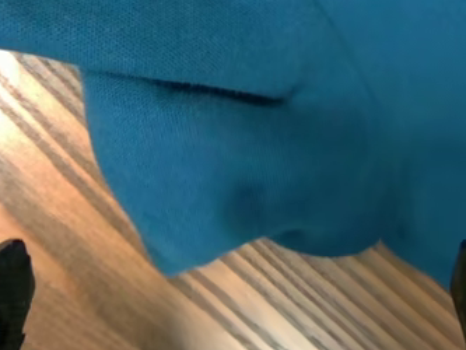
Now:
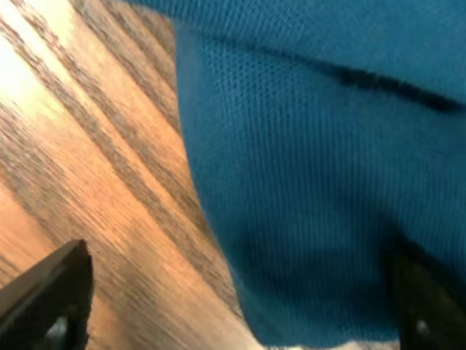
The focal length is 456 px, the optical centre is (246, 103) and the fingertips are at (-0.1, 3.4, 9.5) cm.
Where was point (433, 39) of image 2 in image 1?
[222, 60]
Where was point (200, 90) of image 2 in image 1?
[88, 103]
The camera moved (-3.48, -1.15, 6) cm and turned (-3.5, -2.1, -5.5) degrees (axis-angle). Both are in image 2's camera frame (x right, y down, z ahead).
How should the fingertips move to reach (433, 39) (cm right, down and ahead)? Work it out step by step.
In image 1: (222, 60)
Lens distortion: small
With the camera's turn undone = (222, 60) rotated by (3.5, 2.1, 5.5) degrees = (244, 30)
Shift in x = 244 - 433 = -189 px
Pixels from centre = 244 - 246 = -2 px
Depth = (focal length * move right - pixels from centre * move ahead) / shift = (456 * (-3.48) - (-2) * 6) / (-189) = (-1586.88 - (-12)) / (-189) = -1574.88 / (-189) = 8.3 cm
Right of the camera = (x - centre x) * depth / focal length = (433 - 246) * 8.3 / 456 = 3.4 cm
Down from the camera = (y - centre y) * depth / focal length = (39 - 103) * 8.3 / 456 = -1.2 cm
From the fingertips = (right, down, depth) - fingertips = (3.4, -1.2, 8.3) - (-0.1, 3.4, 9.5) = (3.5, -4.6, -1.2) cm
Is that point where the fingertips would close? no
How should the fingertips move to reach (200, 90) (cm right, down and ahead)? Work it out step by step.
In image 1: (88, 103)
Lens distortion: small
With the camera's turn undone = (88, 103) rotated by (3.5, 2.1, 5.5) degrees = (108, 61)
Shift in x = 108 - 200 = -92 px
Pixels from centre = 108 - 246 = -138 px
Depth = (focal length * move right - pixels from centre * move ahead) / shift = (456 * (-3.48) - (-138) * 6) / (-92) = (-1586.88 - (-828)) / (-92) = -758.88 / (-92) = 8.2 cm
Right of the camera = (x - centre x) * depth / focal length = (200 - 246) * 8.2 / 456 = -0.8 cm
Down from the camera = (y - centre y) * depth / focal length = (90 - 103) * 8.2 / 456 = -0.2 cm
From the fingertips = (right, down, depth) - fingertips = (-0.8, -0.2, 8.2) - (-0.1, 3.4, 9.5) = (-0.7, -3.6, -1.3) cm
Is that point where the fingertips would close? no
